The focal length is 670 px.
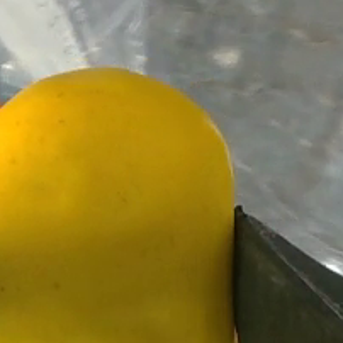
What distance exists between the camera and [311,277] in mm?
110

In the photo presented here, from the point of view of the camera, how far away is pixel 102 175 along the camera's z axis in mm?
128

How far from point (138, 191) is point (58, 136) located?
0.02 m

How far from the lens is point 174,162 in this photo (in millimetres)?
134

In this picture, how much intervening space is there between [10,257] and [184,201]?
0.04 meters

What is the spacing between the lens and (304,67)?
0.37m

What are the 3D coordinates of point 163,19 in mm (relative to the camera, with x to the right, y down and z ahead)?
(-6, -101, 442)

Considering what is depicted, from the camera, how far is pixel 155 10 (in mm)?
447

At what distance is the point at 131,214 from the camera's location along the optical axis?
128mm

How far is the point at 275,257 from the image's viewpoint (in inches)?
4.71

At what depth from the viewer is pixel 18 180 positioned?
127 millimetres

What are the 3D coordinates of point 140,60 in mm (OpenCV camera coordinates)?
(-23, -79, 469)

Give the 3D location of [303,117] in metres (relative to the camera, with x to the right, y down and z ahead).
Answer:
(0.072, -0.030, 0.381)

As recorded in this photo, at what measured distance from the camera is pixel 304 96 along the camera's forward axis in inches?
14.82
